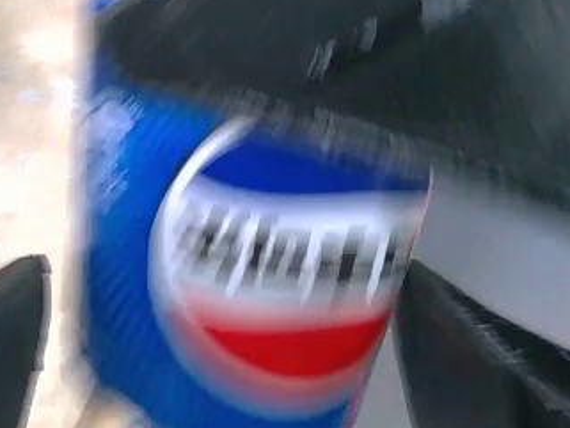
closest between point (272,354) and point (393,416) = point (272,354)
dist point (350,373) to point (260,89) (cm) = 5.5
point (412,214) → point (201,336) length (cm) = 4.1
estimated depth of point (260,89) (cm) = 10.0
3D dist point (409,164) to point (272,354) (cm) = 4.2
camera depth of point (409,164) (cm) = 9.7
